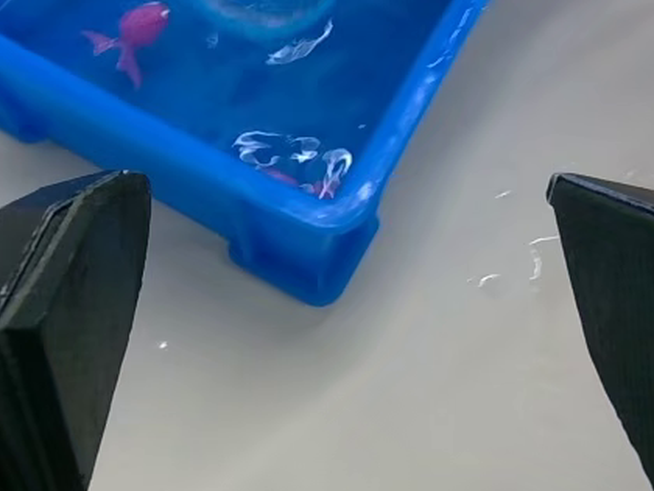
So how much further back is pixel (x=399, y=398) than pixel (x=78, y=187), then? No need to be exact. 0.14 metres
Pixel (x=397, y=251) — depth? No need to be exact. 0.24 metres
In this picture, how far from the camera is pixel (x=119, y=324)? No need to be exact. 0.08 metres
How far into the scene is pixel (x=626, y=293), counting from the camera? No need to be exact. 0.08 metres
